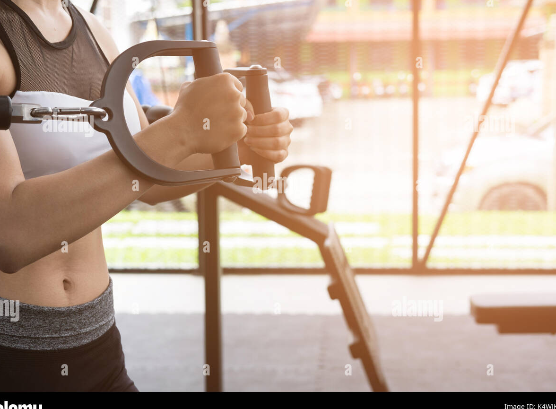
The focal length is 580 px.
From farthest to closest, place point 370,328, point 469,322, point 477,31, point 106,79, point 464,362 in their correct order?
point 477,31 > point 469,322 > point 464,362 > point 370,328 > point 106,79

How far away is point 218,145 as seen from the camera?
58 cm

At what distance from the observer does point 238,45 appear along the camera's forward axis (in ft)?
11.9

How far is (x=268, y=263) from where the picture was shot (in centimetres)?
390

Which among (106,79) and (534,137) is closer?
(106,79)

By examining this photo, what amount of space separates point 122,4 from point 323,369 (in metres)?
2.43

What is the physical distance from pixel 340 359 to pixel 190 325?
0.86 meters

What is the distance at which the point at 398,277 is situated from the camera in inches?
148

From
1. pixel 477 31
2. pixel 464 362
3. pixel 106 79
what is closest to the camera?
pixel 106 79

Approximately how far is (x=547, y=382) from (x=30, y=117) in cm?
234

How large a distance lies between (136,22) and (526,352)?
9.23 ft

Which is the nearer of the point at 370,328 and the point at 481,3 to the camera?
the point at 370,328

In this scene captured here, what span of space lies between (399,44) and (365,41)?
0.21 m

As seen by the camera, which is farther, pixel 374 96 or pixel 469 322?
pixel 374 96

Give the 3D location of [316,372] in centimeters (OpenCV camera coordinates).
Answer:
(16, 70, 244)

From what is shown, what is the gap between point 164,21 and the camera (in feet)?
11.8

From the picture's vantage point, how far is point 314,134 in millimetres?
3763

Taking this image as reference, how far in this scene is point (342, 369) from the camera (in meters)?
2.49

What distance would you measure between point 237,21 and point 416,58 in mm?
1121

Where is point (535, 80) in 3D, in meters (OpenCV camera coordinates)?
(1.57, -0.76, 3.57)

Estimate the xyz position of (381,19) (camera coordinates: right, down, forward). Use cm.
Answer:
(63, -113, 359)

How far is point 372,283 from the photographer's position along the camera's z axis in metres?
3.64

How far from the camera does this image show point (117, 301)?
339 cm
